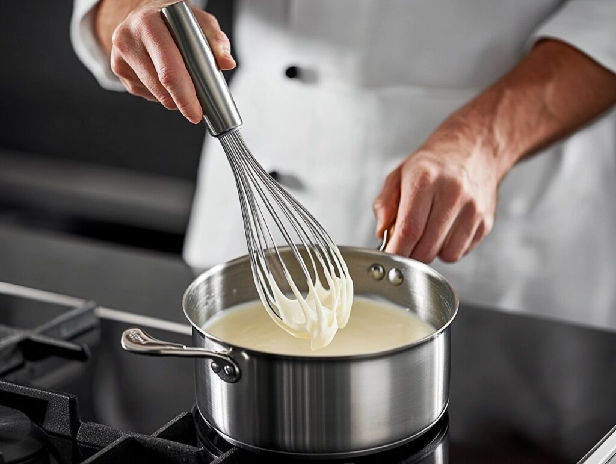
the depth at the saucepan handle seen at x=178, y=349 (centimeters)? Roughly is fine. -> 92 centimeters.
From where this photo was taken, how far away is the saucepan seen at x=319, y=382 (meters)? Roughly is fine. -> 0.92 meters.
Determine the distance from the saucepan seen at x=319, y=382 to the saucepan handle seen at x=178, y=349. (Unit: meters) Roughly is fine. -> 0.10 meters.
